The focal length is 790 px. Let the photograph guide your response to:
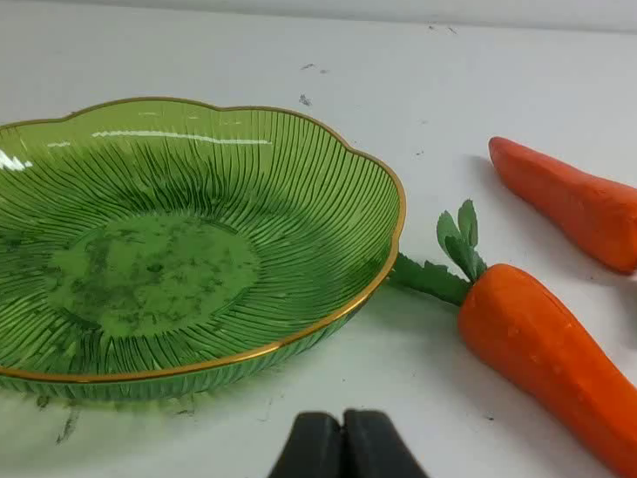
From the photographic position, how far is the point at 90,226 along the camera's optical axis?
16.80 inches

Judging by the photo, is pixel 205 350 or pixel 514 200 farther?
pixel 514 200

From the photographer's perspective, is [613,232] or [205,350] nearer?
[205,350]

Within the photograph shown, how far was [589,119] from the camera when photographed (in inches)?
22.14

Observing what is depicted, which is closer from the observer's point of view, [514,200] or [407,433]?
[407,433]

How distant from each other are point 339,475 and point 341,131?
458 mm

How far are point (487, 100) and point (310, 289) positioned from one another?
273 mm

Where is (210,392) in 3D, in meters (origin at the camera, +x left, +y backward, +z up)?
(0.046, -0.336, -0.066)

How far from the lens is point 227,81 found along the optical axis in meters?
0.60

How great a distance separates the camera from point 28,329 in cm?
35.8

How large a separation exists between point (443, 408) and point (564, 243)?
5.88 inches

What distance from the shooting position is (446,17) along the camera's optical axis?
71.7 cm

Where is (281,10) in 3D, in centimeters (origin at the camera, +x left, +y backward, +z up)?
(3.4, -73.0, 20.8)

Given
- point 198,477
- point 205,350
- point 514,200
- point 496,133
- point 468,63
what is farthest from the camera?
point 468,63

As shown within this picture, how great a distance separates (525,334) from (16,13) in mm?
583

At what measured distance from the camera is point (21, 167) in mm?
429

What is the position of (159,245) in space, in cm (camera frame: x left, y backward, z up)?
(8.4, -41.5, -0.3)

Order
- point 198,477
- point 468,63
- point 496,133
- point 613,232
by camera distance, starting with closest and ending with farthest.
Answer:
1. point 198,477
2. point 613,232
3. point 496,133
4. point 468,63

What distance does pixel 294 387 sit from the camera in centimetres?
34.0

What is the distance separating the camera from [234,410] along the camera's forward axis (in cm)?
32.8

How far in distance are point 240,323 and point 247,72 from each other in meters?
0.31

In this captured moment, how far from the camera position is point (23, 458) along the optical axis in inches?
11.97

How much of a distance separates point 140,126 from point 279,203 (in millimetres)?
99
